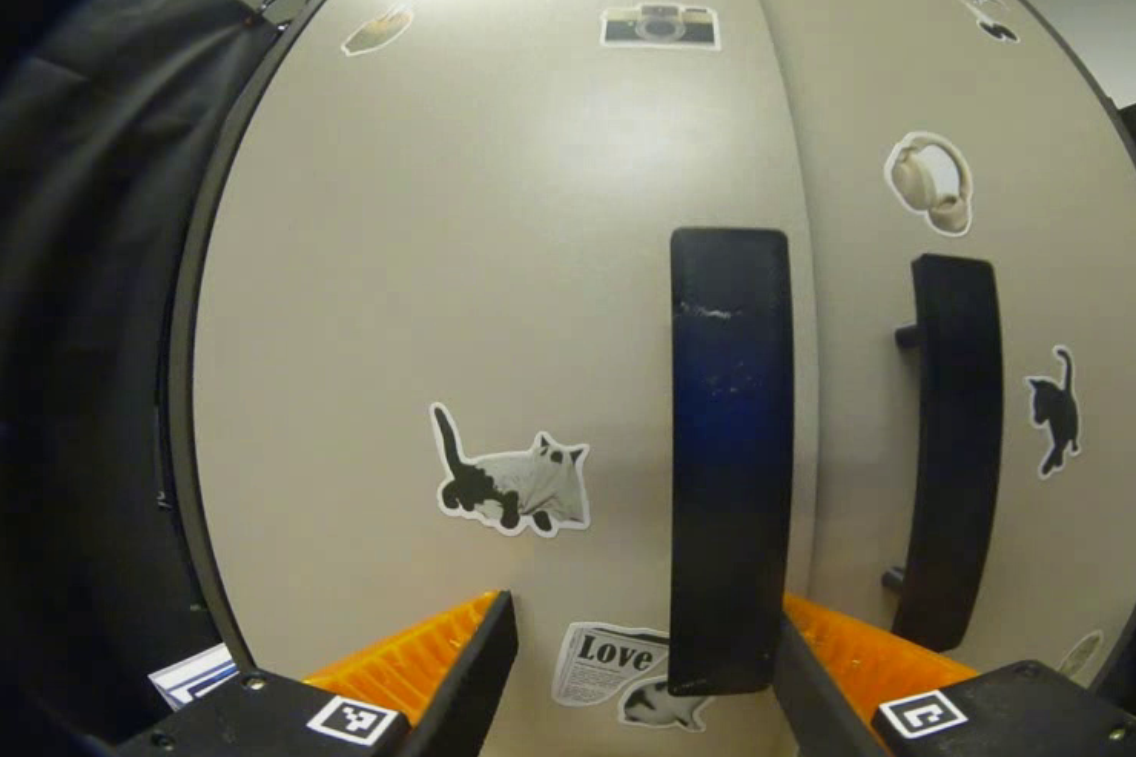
### Range to the tall black handle at (731, 260)? Reply in plain English.
The depth is 11.6 centimeters.

### Range to the dark handle at (957, 333)? Reply in plain English.
The depth is 12.1 centimeters.

### What does the tall black handle at (731, 260) measure across? Reply in plain English.
Maybe 2.9 centimeters.

### Report the point-to-point distance between the dark handle at (957, 333) and the tall black handle at (731, 260). Reply in plain English.
Best guess: 7.4 centimeters.

